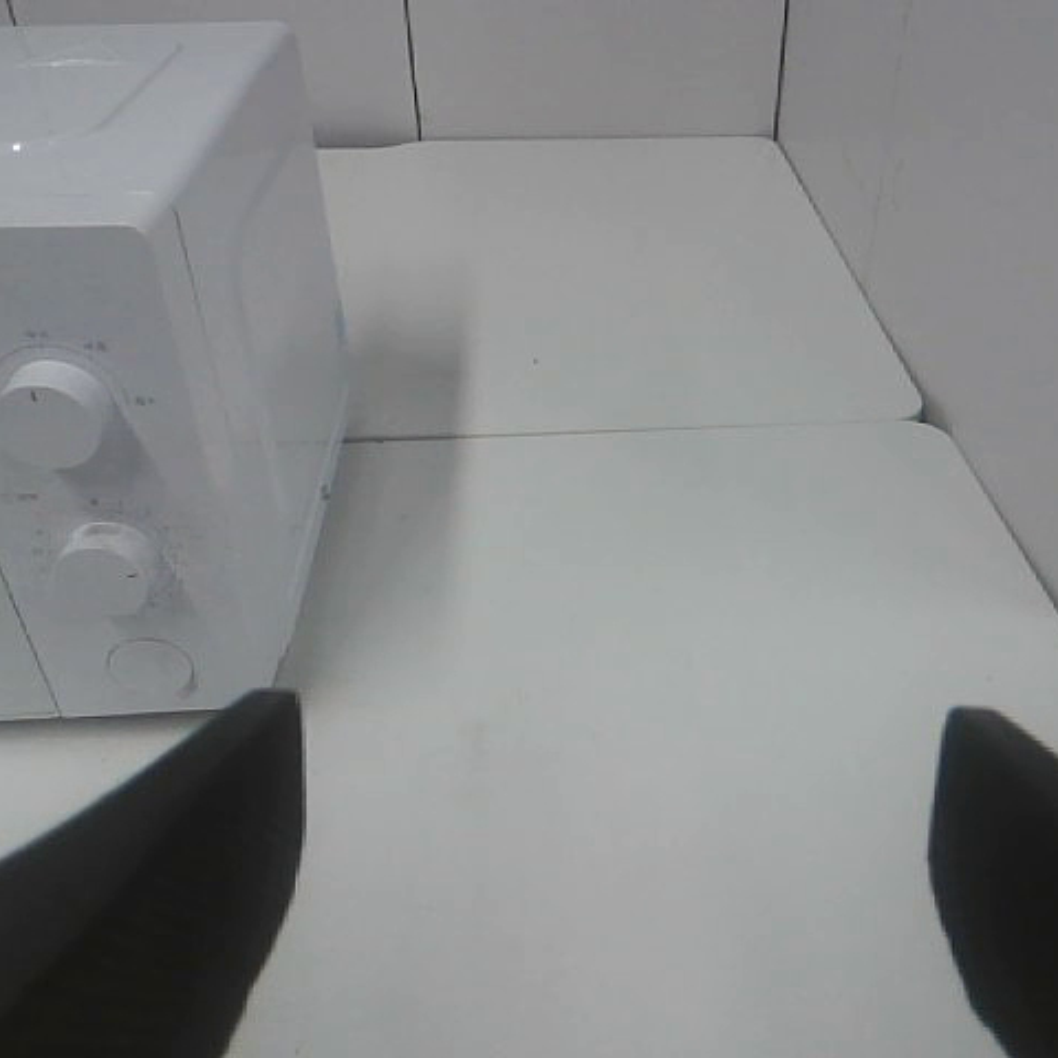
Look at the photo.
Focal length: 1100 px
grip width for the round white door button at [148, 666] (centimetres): 3.5
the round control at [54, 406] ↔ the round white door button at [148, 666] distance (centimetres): 14.6
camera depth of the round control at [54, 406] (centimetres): 39.3
